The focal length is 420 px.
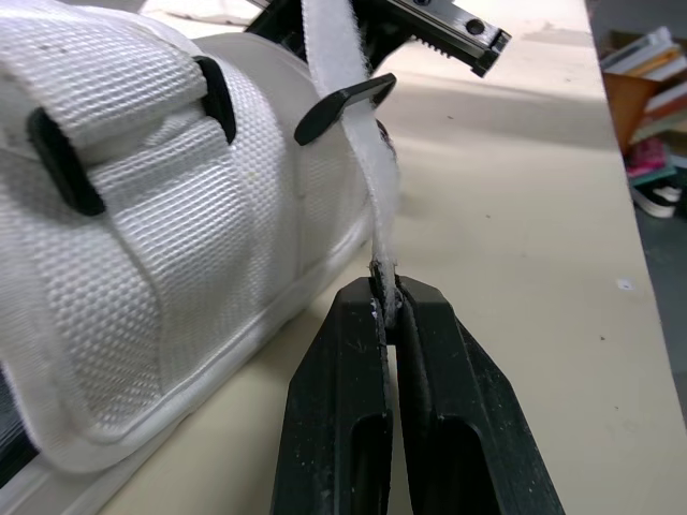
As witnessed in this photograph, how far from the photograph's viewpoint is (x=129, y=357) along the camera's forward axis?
78 mm

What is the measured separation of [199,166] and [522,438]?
0.073m

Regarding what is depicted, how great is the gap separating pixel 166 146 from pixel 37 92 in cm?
2.1

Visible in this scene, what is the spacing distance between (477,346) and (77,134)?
0.074 m

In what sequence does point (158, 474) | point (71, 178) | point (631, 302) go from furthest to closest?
1. point (631, 302)
2. point (158, 474)
3. point (71, 178)

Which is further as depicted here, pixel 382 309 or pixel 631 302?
pixel 631 302

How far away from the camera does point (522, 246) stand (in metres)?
0.161

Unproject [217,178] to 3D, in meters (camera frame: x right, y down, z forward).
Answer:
(-0.026, -0.016, 0.086)

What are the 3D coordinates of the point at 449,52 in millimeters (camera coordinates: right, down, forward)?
(36, -70, 143)

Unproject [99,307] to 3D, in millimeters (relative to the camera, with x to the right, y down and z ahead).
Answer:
(-42, 8, 71)

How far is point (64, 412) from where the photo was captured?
0.238 feet

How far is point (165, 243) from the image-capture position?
0.079 metres

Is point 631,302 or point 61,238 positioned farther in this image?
point 631,302

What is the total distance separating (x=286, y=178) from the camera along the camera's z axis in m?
0.101

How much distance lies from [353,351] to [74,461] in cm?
5.8

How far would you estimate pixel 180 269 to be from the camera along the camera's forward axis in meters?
0.082

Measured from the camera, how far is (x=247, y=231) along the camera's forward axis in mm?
96

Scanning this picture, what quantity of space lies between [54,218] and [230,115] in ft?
0.128

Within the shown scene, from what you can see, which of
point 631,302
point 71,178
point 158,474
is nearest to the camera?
point 71,178

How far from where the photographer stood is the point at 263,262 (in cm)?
10.4

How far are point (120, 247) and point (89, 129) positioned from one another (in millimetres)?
20

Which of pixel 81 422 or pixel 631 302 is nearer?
pixel 81 422

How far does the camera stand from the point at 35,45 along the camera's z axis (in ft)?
0.213
